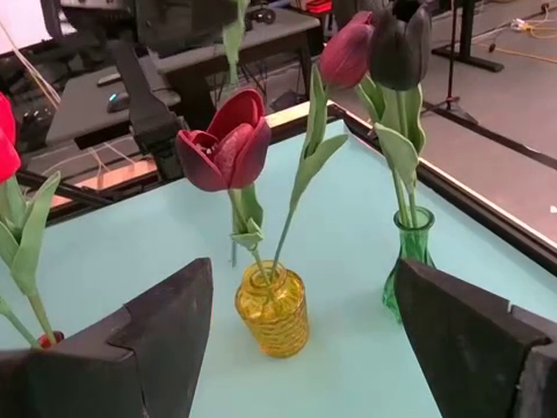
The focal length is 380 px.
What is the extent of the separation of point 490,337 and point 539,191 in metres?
2.049

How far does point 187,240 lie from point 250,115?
0.455 metres

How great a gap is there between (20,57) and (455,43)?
348.8 centimetres

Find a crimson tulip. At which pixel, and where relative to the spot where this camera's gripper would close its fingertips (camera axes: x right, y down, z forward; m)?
(225, 146), offset (-0.034, -0.046, 0.060)

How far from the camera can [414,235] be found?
34.8 cm

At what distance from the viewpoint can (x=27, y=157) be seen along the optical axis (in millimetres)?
3171

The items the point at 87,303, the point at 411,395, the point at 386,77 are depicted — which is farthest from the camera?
the point at 87,303

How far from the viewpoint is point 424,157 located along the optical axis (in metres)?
2.130

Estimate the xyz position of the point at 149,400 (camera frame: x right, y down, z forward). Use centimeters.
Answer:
(-2.2, 3.2, 6.2)

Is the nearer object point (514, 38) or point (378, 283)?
point (378, 283)

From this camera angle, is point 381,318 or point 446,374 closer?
point 446,374

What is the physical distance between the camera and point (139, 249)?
1.980ft

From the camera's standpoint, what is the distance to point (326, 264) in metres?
0.504

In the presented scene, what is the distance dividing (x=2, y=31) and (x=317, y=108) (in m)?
3.268

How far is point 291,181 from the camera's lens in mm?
668

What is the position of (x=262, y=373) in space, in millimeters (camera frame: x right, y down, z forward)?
(-17, 175, 400)

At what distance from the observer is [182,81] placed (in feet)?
3.280

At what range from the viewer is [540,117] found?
221.4cm
